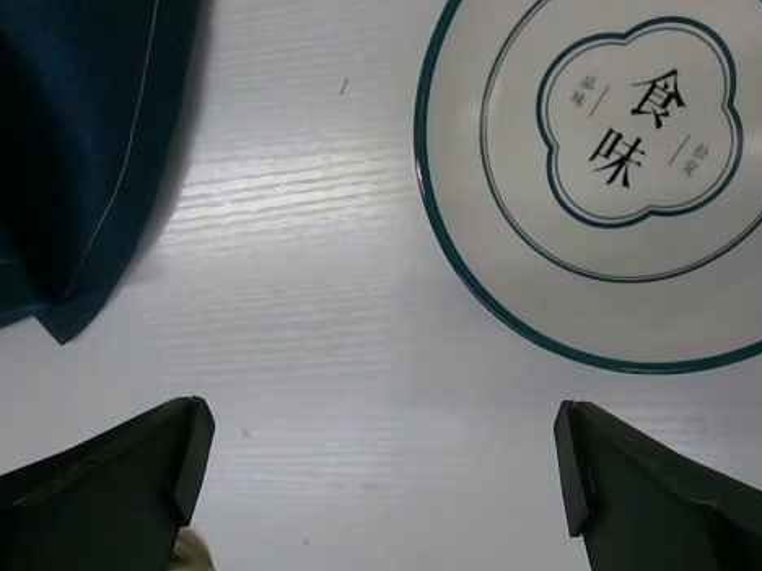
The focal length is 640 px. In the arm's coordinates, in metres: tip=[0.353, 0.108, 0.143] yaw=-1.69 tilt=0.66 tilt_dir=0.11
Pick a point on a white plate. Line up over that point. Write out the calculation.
White plate: pixel (663, 137)
Where the gripper would land: (444, 310)
Gap right in the picture ≈ 0.082 m
Gap up in the picture ≈ 0.070 m
Picture right, in the arm's axes = (cos(yaw), sin(yaw)) = (cos(-1.69), sin(-1.69)) = (-0.119, -0.993)
Picture up, in the arm's axes = (-sin(yaw), cos(yaw)) = (0.993, -0.119)
Move = gap right · picture right + gap up · picture up = 0.082 · (-0.119, -0.993) + 0.070 · (0.993, -0.119) = (0.060, -0.090) m
New position = tip + move = (0.353, 0.108) + (0.060, -0.090) = (0.413, 0.018) m
Distance to move = √(0.060² + (-0.090)²) = 0.108 m
Lined up to begin with (within 0.02 m)? 0.108 ≥ 0.02, so no
